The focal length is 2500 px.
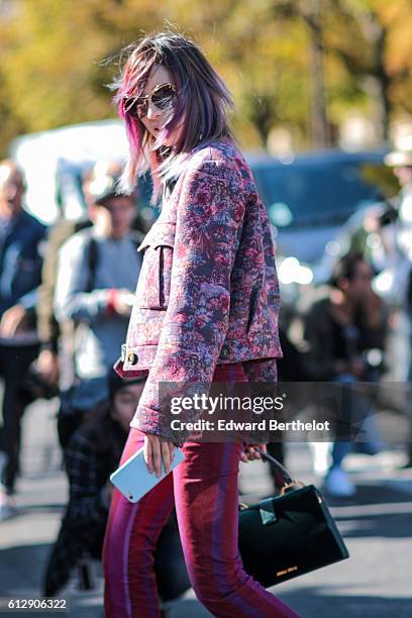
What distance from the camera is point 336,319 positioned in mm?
14212

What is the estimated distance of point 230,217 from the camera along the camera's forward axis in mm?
6150

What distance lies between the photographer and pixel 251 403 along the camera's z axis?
6464 millimetres

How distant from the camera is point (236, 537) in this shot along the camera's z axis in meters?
6.33

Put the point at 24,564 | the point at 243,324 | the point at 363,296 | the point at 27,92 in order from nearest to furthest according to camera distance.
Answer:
the point at 243,324 → the point at 24,564 → the point at 363,296 → the point at 27,92

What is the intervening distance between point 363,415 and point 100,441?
239 cm

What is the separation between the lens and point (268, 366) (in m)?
6.62

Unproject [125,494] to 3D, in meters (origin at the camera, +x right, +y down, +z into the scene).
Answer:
(-0.20, 0.47, 6.34)

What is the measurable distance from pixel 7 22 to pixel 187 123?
74152mm

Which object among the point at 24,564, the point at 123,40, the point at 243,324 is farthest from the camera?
the point at 24,564

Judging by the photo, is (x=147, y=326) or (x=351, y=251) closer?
(x=147, y=326)

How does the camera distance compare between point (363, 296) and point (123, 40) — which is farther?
point (363, 296)

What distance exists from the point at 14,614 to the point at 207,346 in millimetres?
3376

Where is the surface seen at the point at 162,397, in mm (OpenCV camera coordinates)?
(-106, 212, 5998)

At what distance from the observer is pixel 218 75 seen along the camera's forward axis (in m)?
6.65

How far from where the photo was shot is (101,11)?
52.5 metres

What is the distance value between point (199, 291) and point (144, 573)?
92cm

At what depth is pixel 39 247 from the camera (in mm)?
13965

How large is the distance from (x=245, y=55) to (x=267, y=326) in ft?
140

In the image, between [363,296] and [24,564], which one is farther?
[363,296]

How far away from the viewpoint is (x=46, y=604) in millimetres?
9435

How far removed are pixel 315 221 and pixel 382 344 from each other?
14.0m

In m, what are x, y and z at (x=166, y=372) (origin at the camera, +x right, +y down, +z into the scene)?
(-0.10, 0.15, 6.01)
